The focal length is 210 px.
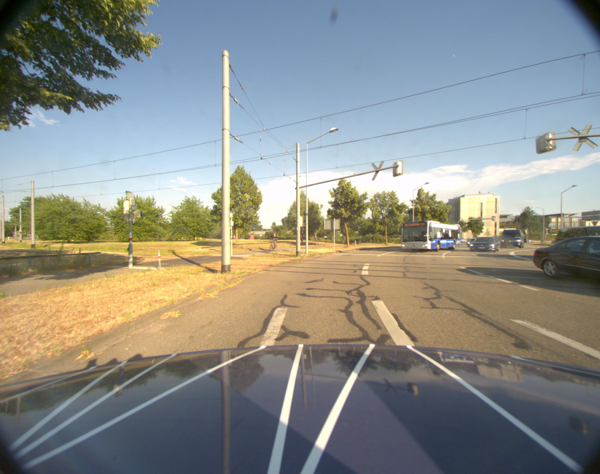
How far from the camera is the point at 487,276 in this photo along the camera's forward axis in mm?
8419

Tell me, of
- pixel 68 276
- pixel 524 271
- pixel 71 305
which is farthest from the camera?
pixel 524 271

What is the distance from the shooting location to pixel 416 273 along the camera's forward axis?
935 centimetres

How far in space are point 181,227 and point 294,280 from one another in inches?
1726

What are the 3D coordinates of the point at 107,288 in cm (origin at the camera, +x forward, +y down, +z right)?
(667, 154, -614)

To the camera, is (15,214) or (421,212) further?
(15,214)

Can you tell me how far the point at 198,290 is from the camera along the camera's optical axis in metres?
6.12

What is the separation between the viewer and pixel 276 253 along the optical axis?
65.9ft

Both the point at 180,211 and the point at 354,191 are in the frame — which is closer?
the point at 354,191

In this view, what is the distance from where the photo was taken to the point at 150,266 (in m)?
12.2

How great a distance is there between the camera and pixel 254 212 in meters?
24.1

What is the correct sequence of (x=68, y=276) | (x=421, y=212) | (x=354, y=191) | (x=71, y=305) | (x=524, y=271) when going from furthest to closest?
(x=421, y=212), (x=354, y=191), (x=524, y=271), (x=68, y=276), (x=71, y=305)

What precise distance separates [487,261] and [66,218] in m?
56.6

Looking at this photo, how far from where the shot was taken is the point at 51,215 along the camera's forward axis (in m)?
35.4

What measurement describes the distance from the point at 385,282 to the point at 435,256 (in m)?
12.5

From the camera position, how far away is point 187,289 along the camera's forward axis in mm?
6271

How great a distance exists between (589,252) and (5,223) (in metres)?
70.9

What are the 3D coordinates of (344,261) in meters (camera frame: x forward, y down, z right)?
(14.04, 1.49, 2.90)

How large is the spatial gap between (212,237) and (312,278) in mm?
44820

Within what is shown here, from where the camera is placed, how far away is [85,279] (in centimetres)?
838

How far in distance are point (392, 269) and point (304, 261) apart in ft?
18.1

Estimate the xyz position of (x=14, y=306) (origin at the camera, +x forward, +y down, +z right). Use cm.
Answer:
(506, 160, -689)

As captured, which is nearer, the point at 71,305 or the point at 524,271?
the point at 71,305
